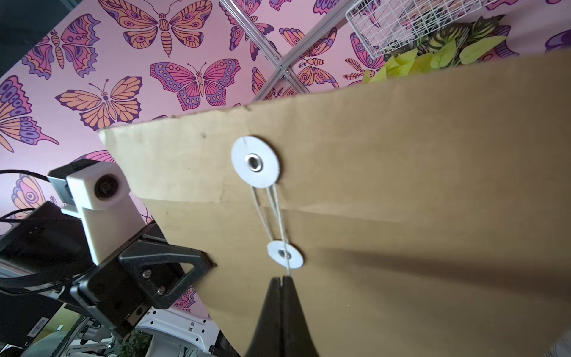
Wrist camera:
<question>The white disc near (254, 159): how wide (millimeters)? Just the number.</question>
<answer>25</answer>
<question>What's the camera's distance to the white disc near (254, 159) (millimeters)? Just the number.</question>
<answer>93</answer>
